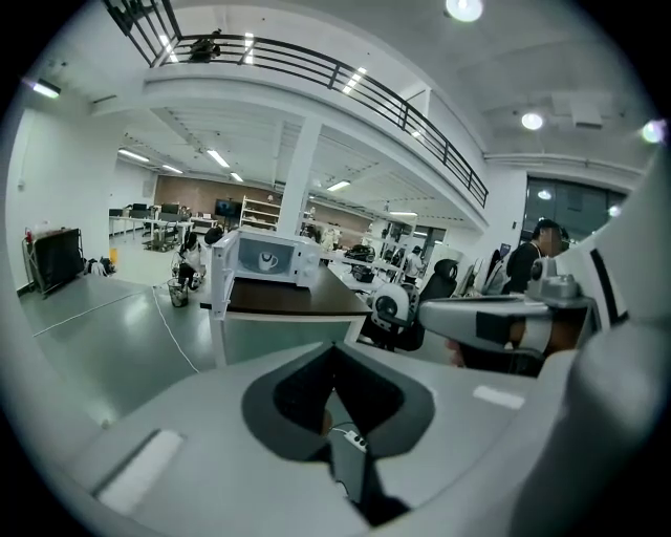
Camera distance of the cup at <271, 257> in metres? ~0.79 metres
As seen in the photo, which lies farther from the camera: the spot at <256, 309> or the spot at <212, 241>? the spot at <212, 241>
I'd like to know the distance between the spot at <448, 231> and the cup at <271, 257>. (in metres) ~6.05 metres
